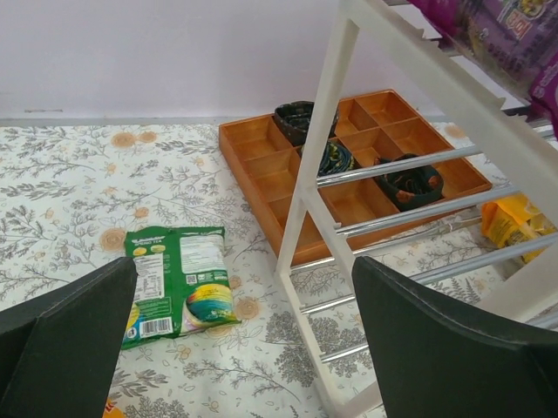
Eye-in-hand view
Question: Range to the brown compartmented tray at 369,131? No need to be exact.
Answer: roughly 64cm

Question: Not the pixel distance, the real one: how far is the brown compartmented tray at 369,131 from the spot at pixel 85,17? No need to be exact.
Answer: roughly 47cm

Question: Next: depth of the spot at pixel 72,117 minus depth of the spot at pixel 366,31. No need to be exact.
Answer: roughly 43cm

Question: Does the spot at pixel 135,101 or the green-white bag at 181,283 sit farther from the camera?
Answer: the spot at pixel 135,101

Question: Does the spot at pixel 0,171 lie beyond 100cm of the camera? True or false?
Answer: false

Question: Are the camera and the spot at pixel 526,26 separated by more than 9cm? True or false?
Answer: true

Question: Please verify whether the lens is less than 100cm from the spot at pixel 132,21. True or false?
Answer: true

Question: How far is the spot at pixel 85,17 from where the picture was taken? No need to be exact.
Answer: roughly 52cm

